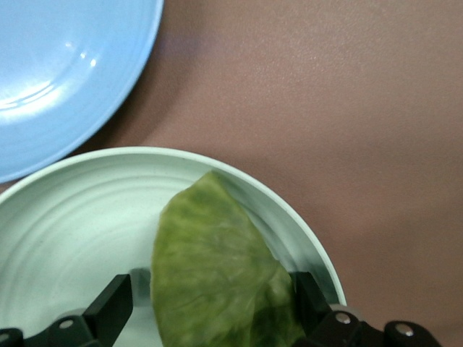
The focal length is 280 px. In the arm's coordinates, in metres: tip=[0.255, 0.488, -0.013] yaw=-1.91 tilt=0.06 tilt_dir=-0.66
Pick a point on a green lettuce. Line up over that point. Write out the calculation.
Green lettuce: pixel (218, 275)
Where the gripper would land: (214, 276)
Gap right in the image ≈ 0.003 m
Gap up in the image ≈ 0.016 m
Image right, in the arm's axes = (cos(yaw), sin(yaw)) = (cos(-1.91), sin(-1.91)) = (-0.333, -0.943)
Image up, in the arm's axes = (-sin(yaw), cos(yaw)) = (0.943, -0.333)
Move = gap right × image right + gap up × image up = 0.003 × (-0.333, -0.943) + 0.016 × (0.943, -0.333) = (0.014, -0.008) m
New position = tip + move = (0.255, 0.488) + (0.014, -0.008) = (0.269, 0.480) m
Length of the move = √(0.014² + (-0.008)²) = 0.016 m
Lined up already (within 0.02 m)? 0.016 < 0.02, so yes
